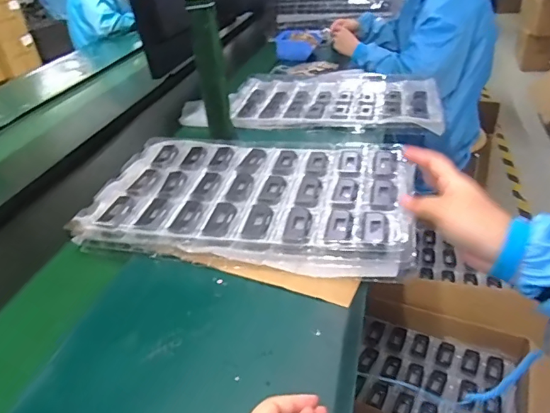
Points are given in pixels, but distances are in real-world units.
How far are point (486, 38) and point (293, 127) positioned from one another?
25.82 inches

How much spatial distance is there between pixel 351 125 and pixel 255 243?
0.468m

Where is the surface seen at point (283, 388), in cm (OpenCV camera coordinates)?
(0.9, 19.7, 49.3)

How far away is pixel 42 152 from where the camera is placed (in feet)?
4.118

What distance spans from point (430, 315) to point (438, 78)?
0.639 m

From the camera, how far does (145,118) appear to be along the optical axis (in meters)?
1.417

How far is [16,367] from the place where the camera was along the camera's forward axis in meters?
0.662

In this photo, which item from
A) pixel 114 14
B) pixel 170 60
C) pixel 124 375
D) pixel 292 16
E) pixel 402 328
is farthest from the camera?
pixel 114 14

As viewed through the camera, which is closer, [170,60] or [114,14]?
[170,60]

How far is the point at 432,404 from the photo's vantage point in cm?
104.2

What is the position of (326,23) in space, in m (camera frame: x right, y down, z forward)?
(0.195, -0.695, 1.726)

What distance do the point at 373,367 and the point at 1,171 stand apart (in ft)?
3.533

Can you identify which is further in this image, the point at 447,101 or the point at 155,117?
the point at 155,117

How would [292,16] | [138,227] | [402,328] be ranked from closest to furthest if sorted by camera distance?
[138,227] → [402,328] → [292,16]

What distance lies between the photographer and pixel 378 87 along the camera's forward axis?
1159 millimetres

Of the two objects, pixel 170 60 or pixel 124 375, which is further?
pixel 170 60

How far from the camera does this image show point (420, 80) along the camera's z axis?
1186mm

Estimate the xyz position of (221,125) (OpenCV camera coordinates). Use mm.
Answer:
(-113, -172, 966)

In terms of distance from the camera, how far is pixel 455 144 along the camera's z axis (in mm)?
1457

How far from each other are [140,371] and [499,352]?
0.935m

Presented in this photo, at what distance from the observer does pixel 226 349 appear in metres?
0.543

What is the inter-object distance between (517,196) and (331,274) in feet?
5.542

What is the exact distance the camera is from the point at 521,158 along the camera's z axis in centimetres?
213.8
